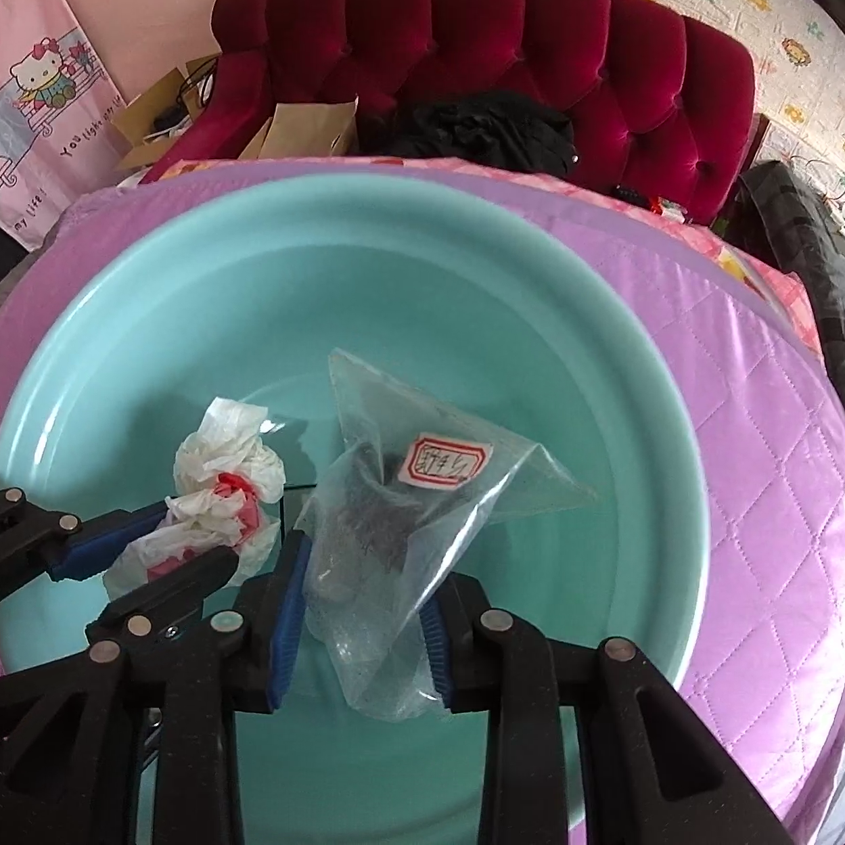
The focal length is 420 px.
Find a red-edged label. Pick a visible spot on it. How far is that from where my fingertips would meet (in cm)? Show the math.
Where the fingertips would meet: at (366, 549), depth ≈ 12.9 cm
Red-edged label: at (436, 461), depth ≈ 9.7 cm
Forward = object depth - fingertip depth = 9.7 - 12.9 = -3.2 cm
Right of the fingertips ≈ 1.6 cm
Down from the fingertips ≈ -3.0 cm
Straight-line distance = √(forward² + right² + down²) = √((-3.2)² + 1.6² + (-3.0)²) = 4.7 cm
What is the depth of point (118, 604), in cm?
9.7
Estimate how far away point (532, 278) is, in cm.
12.7
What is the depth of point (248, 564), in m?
0.14
